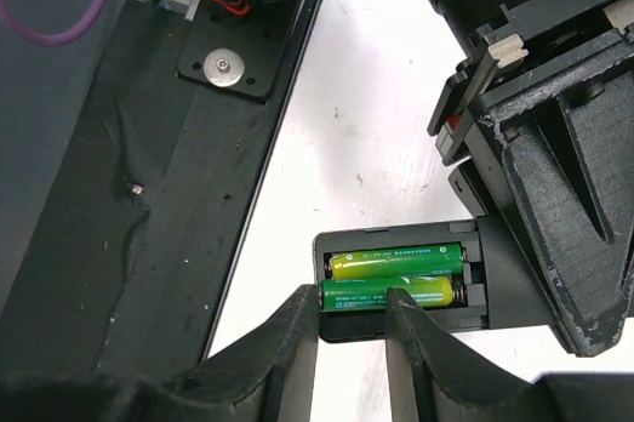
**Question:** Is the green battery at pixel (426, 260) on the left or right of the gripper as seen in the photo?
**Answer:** Right.

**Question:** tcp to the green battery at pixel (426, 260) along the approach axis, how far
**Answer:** 1.4 cm.

